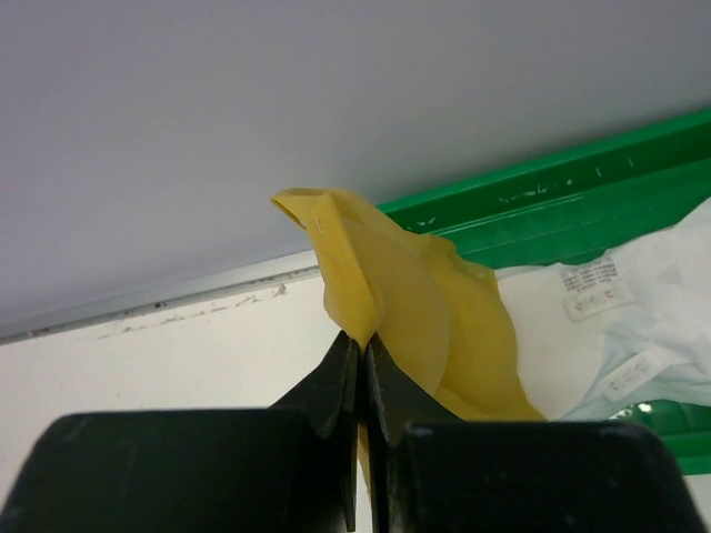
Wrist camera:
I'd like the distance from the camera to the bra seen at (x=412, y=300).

Roughly 15.4cm from the viewpoint.

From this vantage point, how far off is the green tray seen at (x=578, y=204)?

Depth: 39.5cm.

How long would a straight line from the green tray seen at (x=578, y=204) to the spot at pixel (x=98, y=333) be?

Close to 59.7cm.

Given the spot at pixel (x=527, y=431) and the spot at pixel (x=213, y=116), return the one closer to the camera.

The spot at pixel (x=527, y=431) is closer.

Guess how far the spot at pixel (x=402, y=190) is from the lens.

About 40.0cm.

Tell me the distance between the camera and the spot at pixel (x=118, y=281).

Estimated at 54.3cm.

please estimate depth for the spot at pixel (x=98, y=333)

Maybe 57.9cm.

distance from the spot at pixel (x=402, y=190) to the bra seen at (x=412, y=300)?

Approximately 26.1cm.

